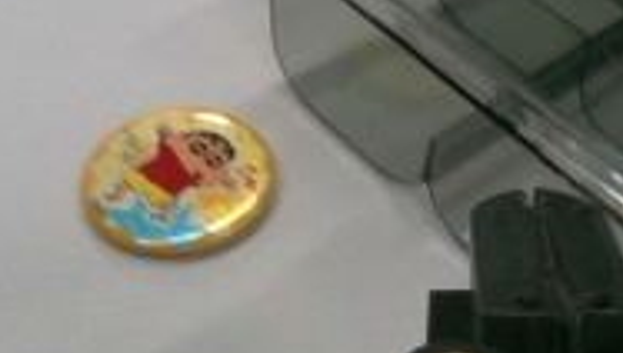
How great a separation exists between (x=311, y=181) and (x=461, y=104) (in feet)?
0.174

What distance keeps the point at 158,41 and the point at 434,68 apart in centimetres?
9.9

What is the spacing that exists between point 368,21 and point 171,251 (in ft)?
0.220

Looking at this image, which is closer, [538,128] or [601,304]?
[601,304]

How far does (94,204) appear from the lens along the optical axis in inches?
6.95

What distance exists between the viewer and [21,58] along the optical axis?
21.3 cm

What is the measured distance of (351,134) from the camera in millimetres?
192

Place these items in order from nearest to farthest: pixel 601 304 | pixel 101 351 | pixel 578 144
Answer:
1. pixel 601 304
2. pixel 578 144
3. pixel 101 351

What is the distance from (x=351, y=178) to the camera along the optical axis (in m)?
0.189

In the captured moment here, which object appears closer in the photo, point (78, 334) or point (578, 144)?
point (578, 144)

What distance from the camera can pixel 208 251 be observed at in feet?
0.570

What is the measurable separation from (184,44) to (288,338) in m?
0.099

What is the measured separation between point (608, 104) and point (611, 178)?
93 millimetres

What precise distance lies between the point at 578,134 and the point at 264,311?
0.078 metres

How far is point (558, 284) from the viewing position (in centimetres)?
7.8

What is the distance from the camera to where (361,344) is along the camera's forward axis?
0.519ft

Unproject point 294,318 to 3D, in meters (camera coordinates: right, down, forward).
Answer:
(-0.003, 0.031, 0.163)

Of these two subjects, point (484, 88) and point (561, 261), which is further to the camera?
point (484, 88)

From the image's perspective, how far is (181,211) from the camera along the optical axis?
175 mm

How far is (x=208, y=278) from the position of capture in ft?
0.556

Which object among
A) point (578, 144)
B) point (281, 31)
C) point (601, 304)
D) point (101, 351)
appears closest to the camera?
point (601, 304)

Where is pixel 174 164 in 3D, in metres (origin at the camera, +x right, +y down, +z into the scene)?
(-0.031, -0.003, 0.183)

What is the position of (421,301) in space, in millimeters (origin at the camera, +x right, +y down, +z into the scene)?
(26, 29, 166)
